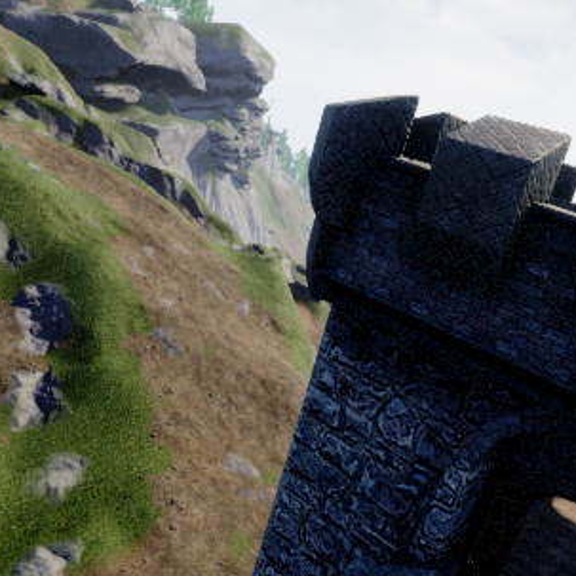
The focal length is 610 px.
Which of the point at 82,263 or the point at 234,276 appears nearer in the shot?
the point at 82,263

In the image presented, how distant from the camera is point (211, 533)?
81.5 feet

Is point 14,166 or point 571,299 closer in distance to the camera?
point 571,299

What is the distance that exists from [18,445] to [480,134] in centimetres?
2647

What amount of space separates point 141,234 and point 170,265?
13.1ft

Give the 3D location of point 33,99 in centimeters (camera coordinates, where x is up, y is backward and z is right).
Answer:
(1795, -6223, -2416)

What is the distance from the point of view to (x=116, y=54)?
78.0 metres

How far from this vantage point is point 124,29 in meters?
82.3

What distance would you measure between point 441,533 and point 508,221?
518 centimetres

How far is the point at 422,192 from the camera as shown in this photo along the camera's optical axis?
8.59m

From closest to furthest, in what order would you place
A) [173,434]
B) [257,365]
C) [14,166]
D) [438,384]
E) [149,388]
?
1. [438,384]
2. [173,434]
3. [149,388]
4. [257,365]
5. [14,166]

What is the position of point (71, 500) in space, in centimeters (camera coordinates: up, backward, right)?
(-899, -2608, -896)

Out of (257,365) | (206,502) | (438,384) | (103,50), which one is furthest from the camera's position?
(103,50)

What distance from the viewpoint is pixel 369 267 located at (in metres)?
9.78

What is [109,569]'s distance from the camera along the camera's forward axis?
73.4 feet

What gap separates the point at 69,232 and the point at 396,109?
36371 millimetres

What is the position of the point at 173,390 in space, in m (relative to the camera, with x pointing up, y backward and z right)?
(-5.57, -33.05, -5.96)

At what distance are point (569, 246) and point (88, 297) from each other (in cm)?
3334

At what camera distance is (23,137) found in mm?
51843

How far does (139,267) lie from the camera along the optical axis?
140 ft

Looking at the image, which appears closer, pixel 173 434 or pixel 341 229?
pixel 341 229

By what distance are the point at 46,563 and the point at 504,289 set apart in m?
20.7

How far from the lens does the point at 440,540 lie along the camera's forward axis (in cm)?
956
